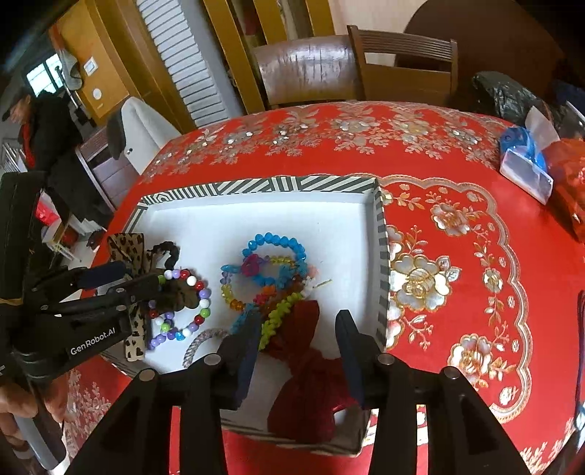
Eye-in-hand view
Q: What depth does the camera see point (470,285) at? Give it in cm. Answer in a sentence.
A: From the look of it, point (470,285) is 16.2 cm from the camera.
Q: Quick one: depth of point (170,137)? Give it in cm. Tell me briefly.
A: From the lens, point (170,137) is about 64.8 cm away.
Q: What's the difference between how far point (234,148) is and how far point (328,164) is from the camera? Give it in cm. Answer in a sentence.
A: The front-to-back separation from point (328,164) back to point (234,148) is 7.3 cm.
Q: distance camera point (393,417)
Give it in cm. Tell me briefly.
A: The distance from the camera to point (393,417) is 4.8 cm.
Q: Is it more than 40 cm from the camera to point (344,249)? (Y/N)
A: N
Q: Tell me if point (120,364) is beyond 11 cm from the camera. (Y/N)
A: Y
